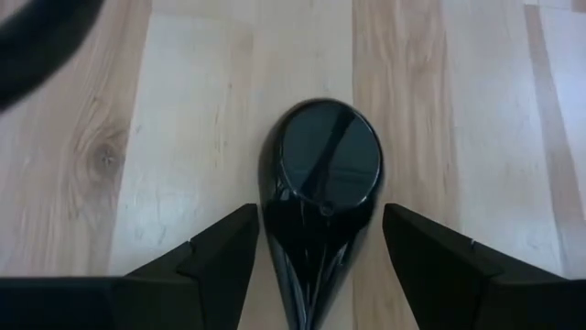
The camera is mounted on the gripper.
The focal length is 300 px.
Q1. how much sideways and how much vertical for the gripper to target the glossy black teardrop mini plate at 330,157
[centimetres] A rough figure will do.
A1. right by 0 centimeters / up by 2 centimeters

